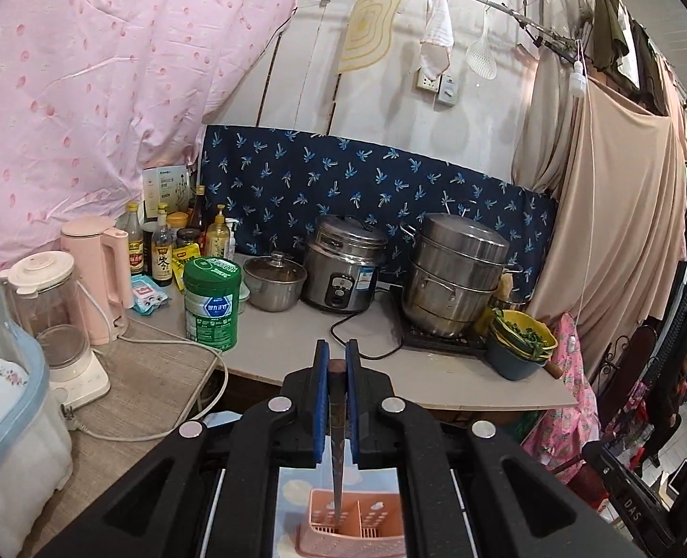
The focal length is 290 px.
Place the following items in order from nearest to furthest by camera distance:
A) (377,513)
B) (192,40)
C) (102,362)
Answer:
(377,513)
(102,362)
(192,40)

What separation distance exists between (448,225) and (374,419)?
73.1cm

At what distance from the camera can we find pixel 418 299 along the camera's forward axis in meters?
0.814

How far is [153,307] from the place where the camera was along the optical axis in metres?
0.646

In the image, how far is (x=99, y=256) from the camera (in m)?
0.399

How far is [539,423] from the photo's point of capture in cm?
78.1

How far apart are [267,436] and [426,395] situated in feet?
2.143

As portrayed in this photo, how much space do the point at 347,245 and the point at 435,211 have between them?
0.426 meters

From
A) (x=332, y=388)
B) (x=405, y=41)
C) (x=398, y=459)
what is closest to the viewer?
(x=398, y=459)

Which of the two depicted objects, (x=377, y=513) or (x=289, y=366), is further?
(x=289, y=366)

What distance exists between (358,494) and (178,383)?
371mm

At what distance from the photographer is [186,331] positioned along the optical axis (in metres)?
0.629

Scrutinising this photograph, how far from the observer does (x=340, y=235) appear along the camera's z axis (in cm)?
80.8

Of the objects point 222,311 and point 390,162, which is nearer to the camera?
point 222,311

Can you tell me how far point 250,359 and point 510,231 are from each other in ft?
3.407

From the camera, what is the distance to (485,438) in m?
0.062

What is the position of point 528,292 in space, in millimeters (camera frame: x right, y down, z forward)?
(750, 60, 1013)

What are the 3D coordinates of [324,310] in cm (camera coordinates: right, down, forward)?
(-5.8, 9.8, 89.7)

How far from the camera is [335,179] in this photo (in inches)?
39.29

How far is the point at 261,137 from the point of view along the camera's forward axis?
94.1 cm

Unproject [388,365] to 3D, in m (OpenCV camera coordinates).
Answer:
(0.115, 0.220, 0.716)

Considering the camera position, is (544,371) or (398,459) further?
(544,371)

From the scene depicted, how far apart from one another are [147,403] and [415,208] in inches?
39.33
